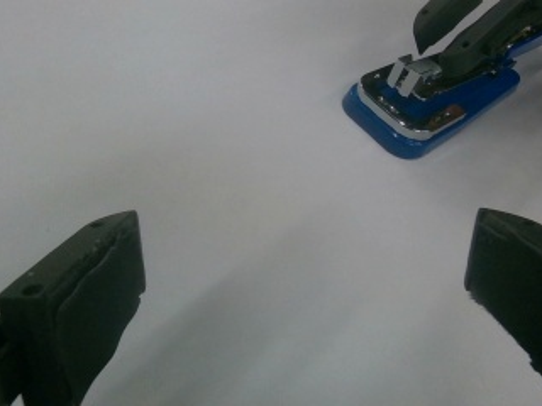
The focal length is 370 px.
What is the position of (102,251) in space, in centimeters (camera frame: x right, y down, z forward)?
(-3.4, 1.0, 7.4)

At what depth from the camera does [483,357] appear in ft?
0.479

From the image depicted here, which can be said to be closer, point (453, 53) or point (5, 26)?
point (453, 53)

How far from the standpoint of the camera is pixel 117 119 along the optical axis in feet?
0.607

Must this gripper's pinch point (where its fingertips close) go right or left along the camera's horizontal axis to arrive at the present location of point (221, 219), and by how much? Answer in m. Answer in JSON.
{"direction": "left", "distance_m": 0.031}

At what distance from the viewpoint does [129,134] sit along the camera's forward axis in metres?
0.181

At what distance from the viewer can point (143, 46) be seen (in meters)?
0.221

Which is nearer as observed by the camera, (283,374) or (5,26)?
(283,374)

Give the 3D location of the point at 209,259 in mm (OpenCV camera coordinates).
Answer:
(-25, 23, 151)

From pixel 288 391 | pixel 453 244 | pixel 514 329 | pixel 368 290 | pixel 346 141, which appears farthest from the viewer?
pixel 346 141

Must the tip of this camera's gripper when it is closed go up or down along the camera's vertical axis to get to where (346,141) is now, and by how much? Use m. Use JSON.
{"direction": "up", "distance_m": 0.042}

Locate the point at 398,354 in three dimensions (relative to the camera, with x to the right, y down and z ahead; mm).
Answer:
(49, 59, 142)

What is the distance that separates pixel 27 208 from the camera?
15.0cm

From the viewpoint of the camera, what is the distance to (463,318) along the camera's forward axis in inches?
6.08

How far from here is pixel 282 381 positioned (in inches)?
5.09

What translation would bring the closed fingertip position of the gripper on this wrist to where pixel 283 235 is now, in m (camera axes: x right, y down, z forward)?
(-0.003, 0.007, 0.049)

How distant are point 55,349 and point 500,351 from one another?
0.161 metres

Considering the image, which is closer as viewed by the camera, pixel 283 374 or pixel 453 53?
pixel 283 374

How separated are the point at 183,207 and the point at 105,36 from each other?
0.133 meters

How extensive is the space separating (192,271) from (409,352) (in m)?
0.091

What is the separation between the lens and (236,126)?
7.73 inches

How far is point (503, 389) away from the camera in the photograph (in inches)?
5.52

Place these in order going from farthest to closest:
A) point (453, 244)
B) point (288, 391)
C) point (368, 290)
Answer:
point (453, 244) → point (368, 290) → point (288, 391)

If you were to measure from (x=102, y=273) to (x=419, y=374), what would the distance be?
0.122 metres

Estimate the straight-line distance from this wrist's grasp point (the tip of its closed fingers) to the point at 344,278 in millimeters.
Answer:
54

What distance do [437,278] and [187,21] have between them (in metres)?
0.218
